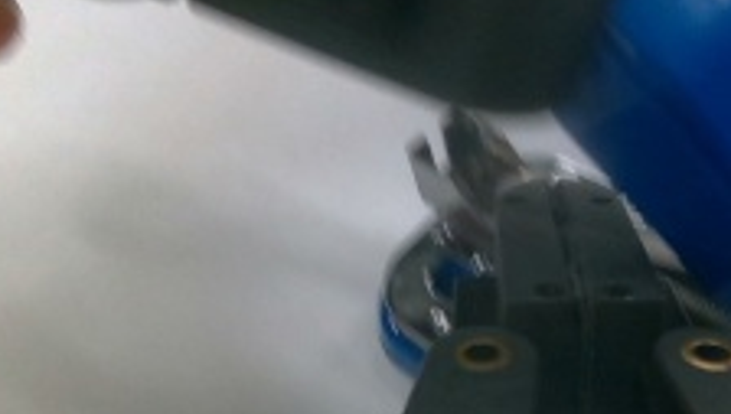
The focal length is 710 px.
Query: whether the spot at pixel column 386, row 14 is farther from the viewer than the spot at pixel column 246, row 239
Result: Nope.
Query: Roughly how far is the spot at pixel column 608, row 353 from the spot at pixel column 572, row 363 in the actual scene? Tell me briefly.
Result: roughly 0.4cm
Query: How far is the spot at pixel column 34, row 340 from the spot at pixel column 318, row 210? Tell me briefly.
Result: 7.5cm or so.
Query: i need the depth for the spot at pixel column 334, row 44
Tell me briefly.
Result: Somewhere near 7.1cm.
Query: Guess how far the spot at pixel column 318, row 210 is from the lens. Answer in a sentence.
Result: That's 19.3cm.
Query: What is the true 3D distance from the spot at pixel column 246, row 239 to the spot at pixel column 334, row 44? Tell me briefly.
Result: About 12.8cm.
